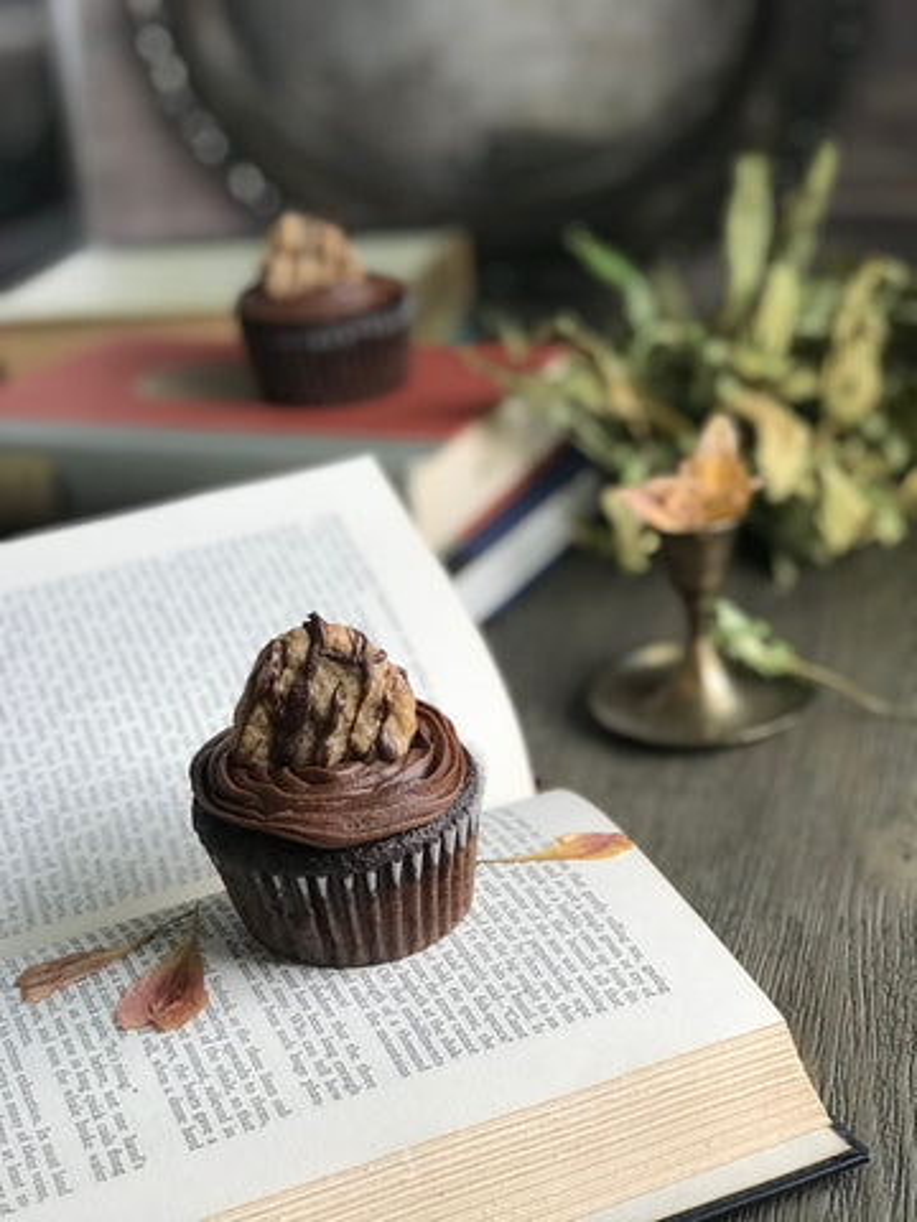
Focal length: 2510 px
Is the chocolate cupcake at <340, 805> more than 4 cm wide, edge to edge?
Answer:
Yep
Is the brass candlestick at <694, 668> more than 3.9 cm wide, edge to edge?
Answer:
Yep
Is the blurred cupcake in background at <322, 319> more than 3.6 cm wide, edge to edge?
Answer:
Yep
